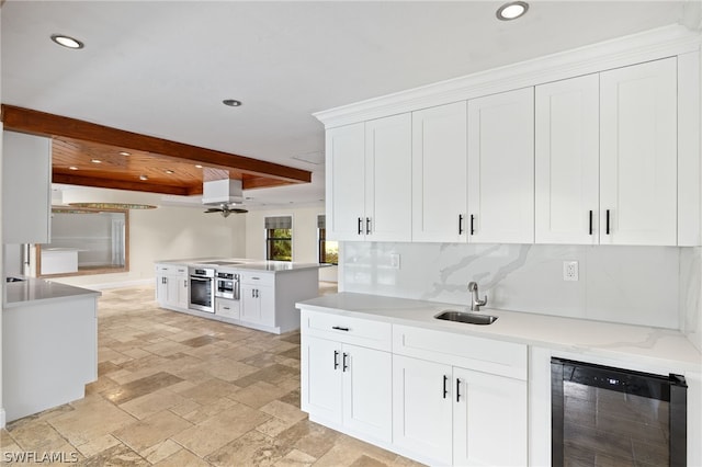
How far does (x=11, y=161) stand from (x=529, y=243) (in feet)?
13.0

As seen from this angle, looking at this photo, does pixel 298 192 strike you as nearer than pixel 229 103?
No

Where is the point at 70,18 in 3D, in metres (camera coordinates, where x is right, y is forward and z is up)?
(-1.30, 1.70, 1.00)

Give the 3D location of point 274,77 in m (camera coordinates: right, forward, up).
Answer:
(-0.49, 2.36, 1.01)

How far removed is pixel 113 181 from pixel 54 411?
14.8ft

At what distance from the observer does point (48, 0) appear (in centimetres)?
156

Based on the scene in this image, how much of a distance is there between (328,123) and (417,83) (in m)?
0.89

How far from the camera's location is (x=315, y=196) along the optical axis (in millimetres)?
8688

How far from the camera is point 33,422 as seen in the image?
2.85 metres

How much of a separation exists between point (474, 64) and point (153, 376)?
4092 mm

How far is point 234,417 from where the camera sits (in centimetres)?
294

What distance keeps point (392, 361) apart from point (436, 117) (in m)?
1.72

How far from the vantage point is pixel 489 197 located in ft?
7.88

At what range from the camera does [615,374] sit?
1.72 m

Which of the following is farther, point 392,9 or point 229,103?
point 229,103

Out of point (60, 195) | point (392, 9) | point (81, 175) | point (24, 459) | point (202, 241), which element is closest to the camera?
point (392, 9)

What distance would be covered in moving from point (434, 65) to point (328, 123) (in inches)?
44.5

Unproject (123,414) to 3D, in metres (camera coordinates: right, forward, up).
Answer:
(-1.86, 2.98, -1.48)

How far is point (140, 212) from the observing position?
10.2m

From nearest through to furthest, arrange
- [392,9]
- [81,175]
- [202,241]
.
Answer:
[392,9] < [81,175] < [202,241]

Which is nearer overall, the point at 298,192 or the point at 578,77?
the point at 578,77

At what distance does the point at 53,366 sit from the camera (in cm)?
311

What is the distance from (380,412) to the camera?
2457 millimetres
